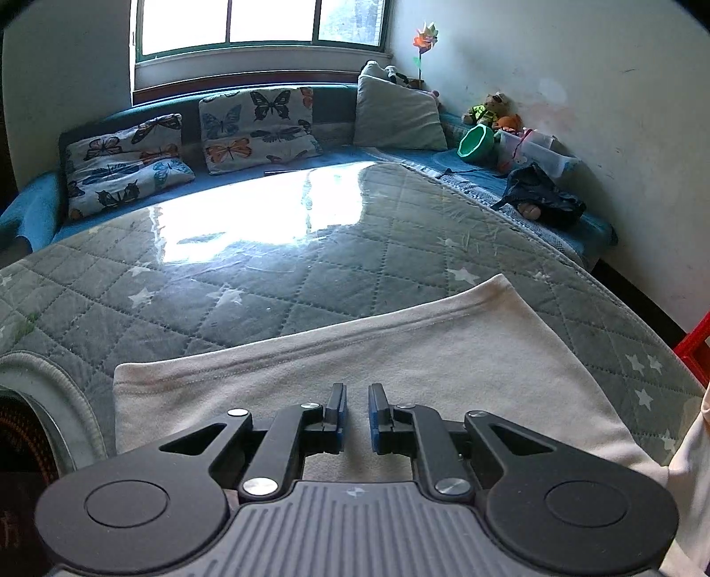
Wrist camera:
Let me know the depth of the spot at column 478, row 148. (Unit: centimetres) 152.2 cm, roughly.
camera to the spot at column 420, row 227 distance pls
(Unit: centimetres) About 33.6 cm.
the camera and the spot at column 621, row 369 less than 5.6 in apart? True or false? false
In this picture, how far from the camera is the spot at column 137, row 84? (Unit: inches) Looks like 54.1 in.
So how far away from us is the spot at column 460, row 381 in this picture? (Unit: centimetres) 18.5 cm.
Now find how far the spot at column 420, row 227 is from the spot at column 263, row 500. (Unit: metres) I'd say 0.318 m.
